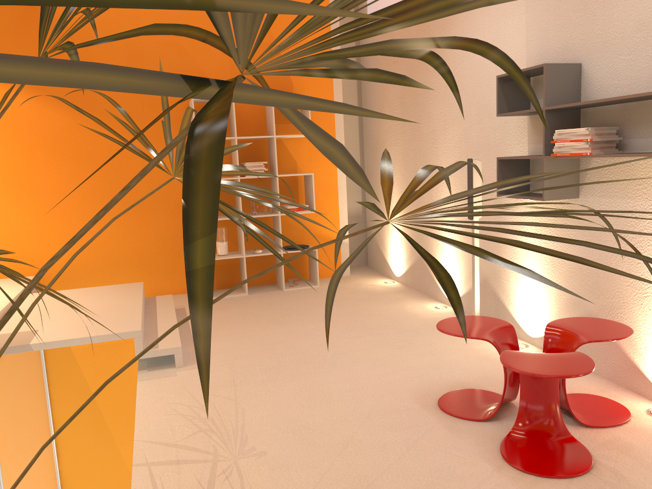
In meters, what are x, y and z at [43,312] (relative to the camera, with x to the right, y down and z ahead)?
(-2.18, 0.52, 4.43)

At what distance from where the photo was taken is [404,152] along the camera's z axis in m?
5.77

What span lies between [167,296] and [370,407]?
286 centimetres

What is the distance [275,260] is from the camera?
6.31m

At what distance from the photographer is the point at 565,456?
2.55 metres

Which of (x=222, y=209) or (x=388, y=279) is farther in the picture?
(x=388, y=279)

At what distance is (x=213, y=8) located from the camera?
1.24ft

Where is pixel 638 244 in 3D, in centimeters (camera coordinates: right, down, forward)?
(167, 0, 307)

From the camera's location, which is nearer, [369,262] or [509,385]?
[509,385]

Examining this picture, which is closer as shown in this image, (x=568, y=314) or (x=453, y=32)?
(x=568, y=314)

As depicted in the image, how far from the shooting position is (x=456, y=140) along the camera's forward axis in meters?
4.77

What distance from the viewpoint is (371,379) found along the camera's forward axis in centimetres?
356

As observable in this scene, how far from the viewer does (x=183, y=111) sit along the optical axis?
591 centimetres

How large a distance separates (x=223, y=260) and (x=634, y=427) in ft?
14.3

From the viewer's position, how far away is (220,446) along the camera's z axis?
281 cm

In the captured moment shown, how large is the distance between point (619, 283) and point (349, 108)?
319 cm

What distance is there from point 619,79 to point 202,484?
2928mm

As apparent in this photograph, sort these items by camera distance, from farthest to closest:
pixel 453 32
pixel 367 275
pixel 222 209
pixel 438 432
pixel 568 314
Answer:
pixel 367 275, pixel 453 32, pixel 568 314, pixel 438 432, pixel 222 209

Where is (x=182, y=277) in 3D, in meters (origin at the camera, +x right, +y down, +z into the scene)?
(-1.54, 0.35, 6.12)

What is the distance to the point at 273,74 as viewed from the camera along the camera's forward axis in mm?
568

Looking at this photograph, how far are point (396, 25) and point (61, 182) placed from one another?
5.75 meters

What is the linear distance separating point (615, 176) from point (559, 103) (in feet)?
1.74

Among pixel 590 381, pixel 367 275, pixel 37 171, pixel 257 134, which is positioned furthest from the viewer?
pixel 367 275
